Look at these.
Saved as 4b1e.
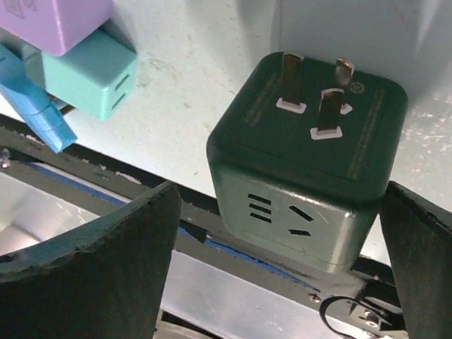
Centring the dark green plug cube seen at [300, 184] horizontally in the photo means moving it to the left.
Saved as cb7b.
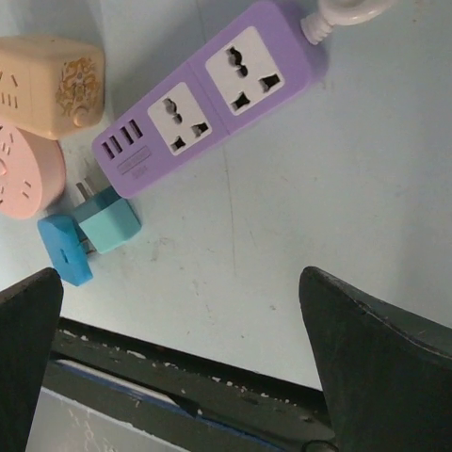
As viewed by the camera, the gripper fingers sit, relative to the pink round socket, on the right.
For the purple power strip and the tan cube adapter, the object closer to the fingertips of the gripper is the purple power strip.
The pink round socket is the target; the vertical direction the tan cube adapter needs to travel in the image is down.
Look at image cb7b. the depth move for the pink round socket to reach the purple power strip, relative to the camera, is closer
